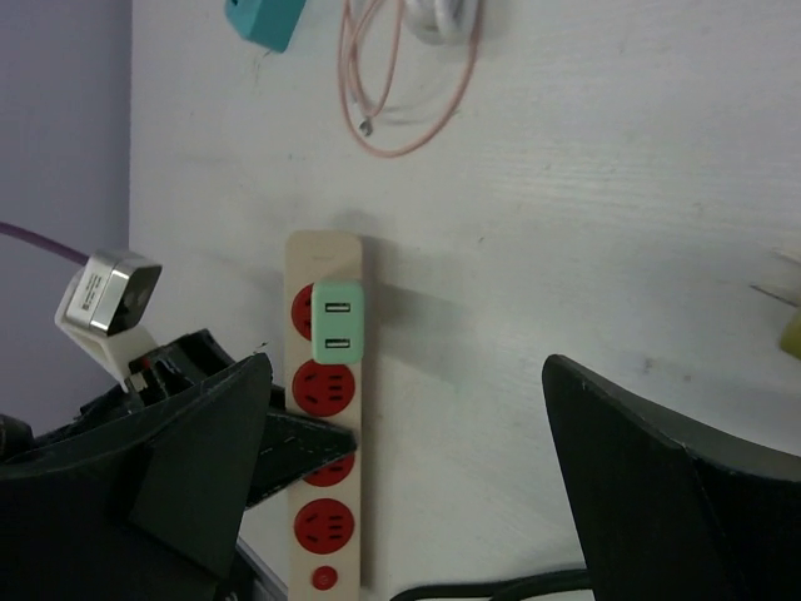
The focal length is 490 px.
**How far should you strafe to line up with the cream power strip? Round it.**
Left by 5 cm

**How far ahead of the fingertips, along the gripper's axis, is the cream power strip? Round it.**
About 12 cm

